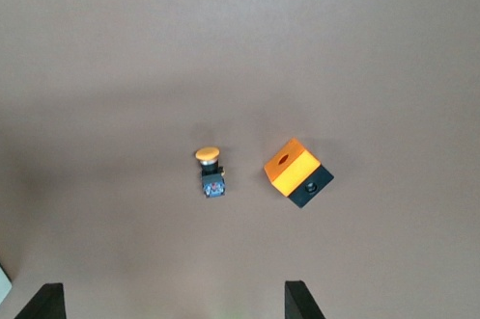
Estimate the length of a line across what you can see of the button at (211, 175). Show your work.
True size ≈ 8.2 cm
Edges: (206, 148), (216, 197)
Size in the image = sqrt((216 - 206)^2 + (197 - 148)^2) = 50 px
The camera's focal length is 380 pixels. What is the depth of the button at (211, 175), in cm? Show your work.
Distance from the camera = focal length * true size / size in the image = 380 * 8.2 / 50 = 62.3 cm
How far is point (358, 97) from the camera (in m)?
0.59
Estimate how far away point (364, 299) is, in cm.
70.9
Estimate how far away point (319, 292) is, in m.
0.70
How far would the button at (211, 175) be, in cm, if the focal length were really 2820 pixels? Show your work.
Distance from the camera = focal length * true size / size in the image = 2820 * 8.2 / 50 = 462.5 cm
